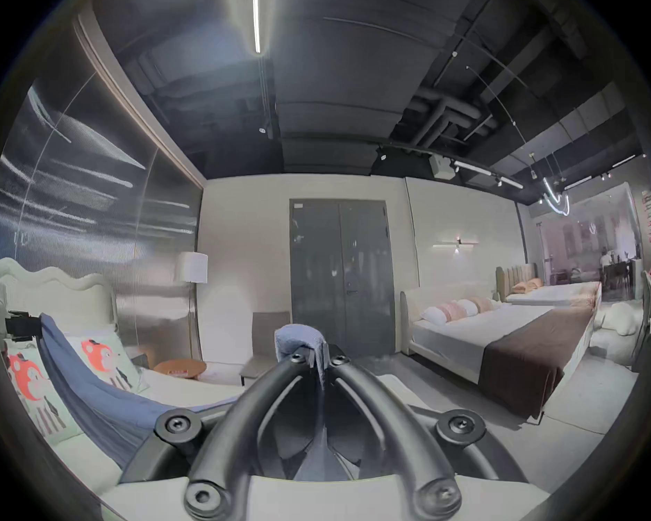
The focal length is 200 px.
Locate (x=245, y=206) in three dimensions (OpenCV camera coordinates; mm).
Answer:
(-1144, -772, 2632)

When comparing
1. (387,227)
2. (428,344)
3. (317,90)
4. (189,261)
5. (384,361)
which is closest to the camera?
(317,90)

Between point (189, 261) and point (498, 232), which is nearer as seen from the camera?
point (189, 261)

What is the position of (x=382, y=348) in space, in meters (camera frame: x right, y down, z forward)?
(0.824, 1.286, 2.620)

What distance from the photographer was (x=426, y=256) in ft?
9.304

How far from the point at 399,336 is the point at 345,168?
8.628ft

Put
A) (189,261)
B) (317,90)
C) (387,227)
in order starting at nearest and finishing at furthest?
(317,90), (189,261), (387,227)

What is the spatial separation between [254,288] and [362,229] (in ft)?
5.631

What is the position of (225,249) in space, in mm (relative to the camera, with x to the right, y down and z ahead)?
(-1380, -156, 2513)

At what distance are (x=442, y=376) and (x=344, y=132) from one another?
9.581ft

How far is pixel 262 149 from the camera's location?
2772mm

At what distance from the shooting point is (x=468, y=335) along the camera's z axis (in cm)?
146.5

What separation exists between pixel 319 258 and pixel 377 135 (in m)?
1.753

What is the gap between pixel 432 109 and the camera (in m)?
2.104

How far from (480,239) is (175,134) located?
19.573 feet

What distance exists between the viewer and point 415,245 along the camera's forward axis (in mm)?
2848

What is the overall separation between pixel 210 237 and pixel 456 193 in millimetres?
4287

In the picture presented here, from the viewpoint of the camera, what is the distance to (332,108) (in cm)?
159.6

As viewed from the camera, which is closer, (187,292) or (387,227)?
(187,292)

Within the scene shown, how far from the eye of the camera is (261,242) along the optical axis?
259.2 cm

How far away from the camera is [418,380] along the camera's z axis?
1676mm

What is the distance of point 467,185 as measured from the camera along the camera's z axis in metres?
3.242

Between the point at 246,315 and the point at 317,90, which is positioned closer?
the point at 317,90
